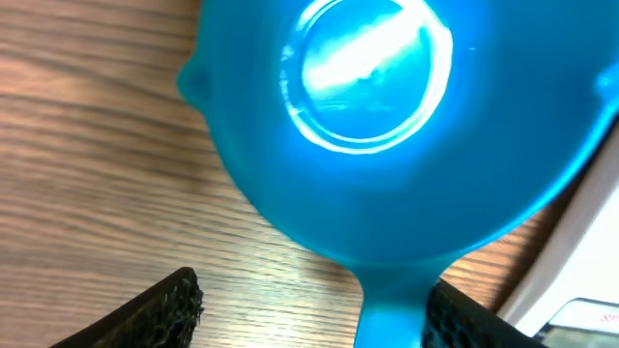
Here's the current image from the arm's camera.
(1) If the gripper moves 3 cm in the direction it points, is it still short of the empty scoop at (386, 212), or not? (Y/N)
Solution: N
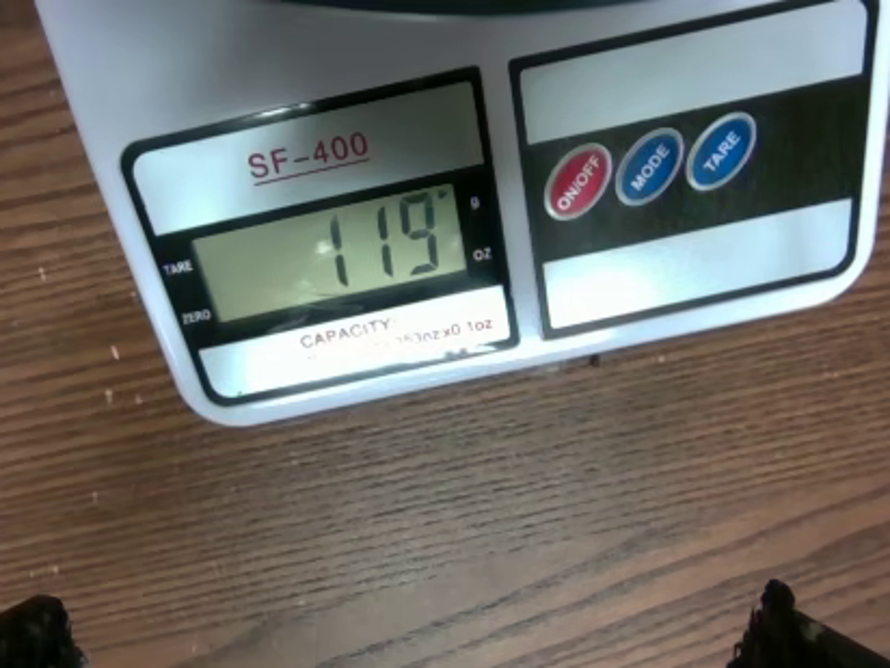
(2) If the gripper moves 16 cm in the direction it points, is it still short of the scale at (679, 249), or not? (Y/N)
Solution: N
